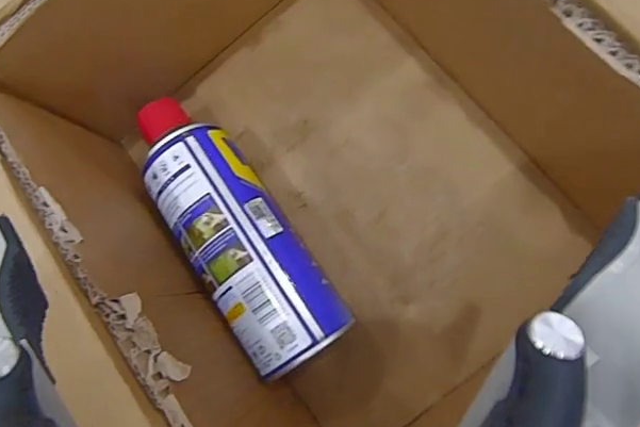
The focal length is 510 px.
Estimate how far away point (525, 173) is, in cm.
33.2
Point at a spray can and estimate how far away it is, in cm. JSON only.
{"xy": [273, 293], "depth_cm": 28.6}
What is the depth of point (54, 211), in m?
0.235
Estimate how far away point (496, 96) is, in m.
0.310
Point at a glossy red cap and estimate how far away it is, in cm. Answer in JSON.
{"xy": [159, 117], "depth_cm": 34.0}
